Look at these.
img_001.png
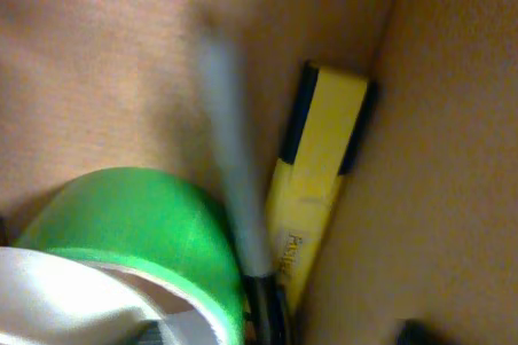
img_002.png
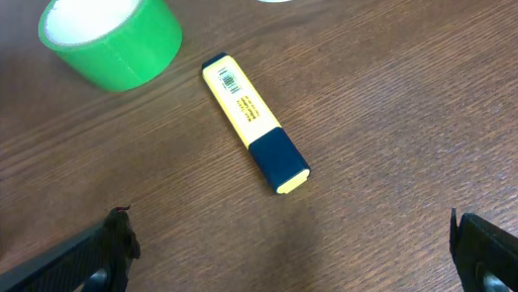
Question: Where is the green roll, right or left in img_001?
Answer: Left

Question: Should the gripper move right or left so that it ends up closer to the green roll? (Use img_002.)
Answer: Left

